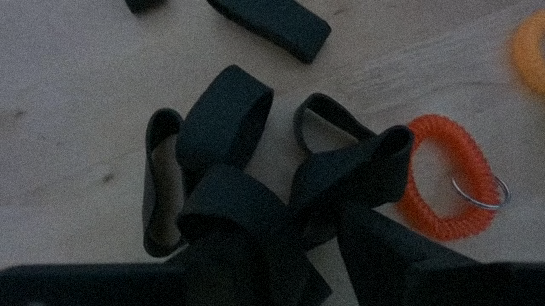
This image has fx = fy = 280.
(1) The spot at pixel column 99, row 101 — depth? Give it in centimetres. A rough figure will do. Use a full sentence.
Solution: Relative to the camera, the spot at pixel column 99, row 101 sits at a depth of 13cm.
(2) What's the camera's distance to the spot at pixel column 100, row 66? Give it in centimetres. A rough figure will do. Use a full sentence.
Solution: The camera sees the spot at pixel column 100, row 66 at a depth of 13cm.
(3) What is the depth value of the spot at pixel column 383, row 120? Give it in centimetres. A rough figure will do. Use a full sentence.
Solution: The depth at the spot at pixel column 383, row 120 is 13cm.
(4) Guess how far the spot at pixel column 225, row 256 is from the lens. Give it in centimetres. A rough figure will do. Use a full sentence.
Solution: From where the picture was taken, the spot at pixel column 225, row 256 is about 6cm away.
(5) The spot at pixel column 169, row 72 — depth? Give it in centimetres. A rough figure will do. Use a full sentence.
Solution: The spot at pixel column 169, row 72 lies at roughly 13cm from the camera.
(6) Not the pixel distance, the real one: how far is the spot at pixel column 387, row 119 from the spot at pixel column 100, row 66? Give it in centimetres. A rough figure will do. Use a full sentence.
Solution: The spot at pixel column 387, row 119 and the spot at pixel column 100, row 66 sit about 14cm from each other.
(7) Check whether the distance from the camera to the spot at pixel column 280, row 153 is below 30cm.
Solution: yes
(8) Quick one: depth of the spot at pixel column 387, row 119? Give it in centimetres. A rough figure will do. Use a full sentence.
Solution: The photo places the spot at pixel column 387, row 119 at a depth of 13cm.
